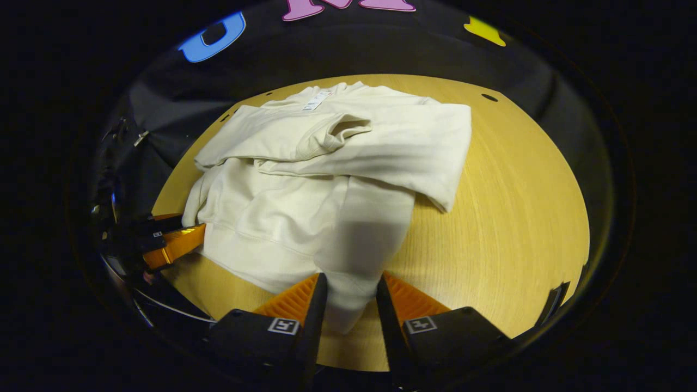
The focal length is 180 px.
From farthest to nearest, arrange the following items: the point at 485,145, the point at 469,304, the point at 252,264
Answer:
the point at 485,145
the point at 252,264
the point at 469,304

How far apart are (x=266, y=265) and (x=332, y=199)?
107 millimetres

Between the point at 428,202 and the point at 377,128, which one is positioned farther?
the point at 377,128

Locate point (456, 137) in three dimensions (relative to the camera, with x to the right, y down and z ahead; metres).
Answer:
(0.135, -0.090, 0.178)

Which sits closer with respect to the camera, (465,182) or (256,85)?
(465,182)

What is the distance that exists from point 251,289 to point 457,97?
57.3cm

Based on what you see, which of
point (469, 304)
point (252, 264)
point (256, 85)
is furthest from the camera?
point (256, 85)

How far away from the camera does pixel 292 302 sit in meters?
0.091

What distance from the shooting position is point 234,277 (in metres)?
0.153

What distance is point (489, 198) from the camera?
15.5 centimetres

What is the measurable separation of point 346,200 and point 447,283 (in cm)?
13.1

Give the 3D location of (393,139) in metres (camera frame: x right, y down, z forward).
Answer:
(0.054, -0.085, 0.196)

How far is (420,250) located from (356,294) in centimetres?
7.1

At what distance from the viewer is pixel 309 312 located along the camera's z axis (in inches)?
3.18

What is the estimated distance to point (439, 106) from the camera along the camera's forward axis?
21.9 centimetres

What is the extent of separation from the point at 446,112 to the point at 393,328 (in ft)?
0.985

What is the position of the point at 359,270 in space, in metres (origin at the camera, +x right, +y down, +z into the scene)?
(0.008, 0.065, 0.133)

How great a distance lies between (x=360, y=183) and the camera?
170 millimetres

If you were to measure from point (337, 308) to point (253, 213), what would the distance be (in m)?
0.151

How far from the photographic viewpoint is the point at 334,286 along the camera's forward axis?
0.129 meters

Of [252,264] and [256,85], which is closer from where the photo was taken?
[252,264]

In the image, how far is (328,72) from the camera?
451 millimetres

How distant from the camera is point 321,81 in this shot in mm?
474
